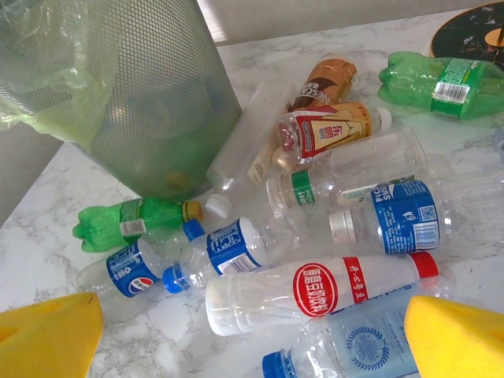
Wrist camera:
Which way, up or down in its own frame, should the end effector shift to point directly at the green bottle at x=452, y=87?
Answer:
Up.
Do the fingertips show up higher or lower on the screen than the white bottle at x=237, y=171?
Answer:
Lower.
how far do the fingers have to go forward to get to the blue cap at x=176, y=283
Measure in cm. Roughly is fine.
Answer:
20 centimetres.
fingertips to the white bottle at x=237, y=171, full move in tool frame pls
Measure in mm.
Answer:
21 millimetres left; 62 millimetres down; 280 millimetres forward.
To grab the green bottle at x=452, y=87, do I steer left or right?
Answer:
Right.
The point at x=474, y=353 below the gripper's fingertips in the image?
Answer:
Yes.
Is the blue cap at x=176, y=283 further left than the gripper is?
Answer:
Yes.
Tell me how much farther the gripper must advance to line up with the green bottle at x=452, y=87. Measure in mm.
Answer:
275 millimetres.
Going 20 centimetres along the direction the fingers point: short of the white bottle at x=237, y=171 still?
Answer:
Yes.
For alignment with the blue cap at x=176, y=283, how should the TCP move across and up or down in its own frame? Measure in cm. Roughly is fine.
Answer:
9 centimetres left; 16 centimetres down.
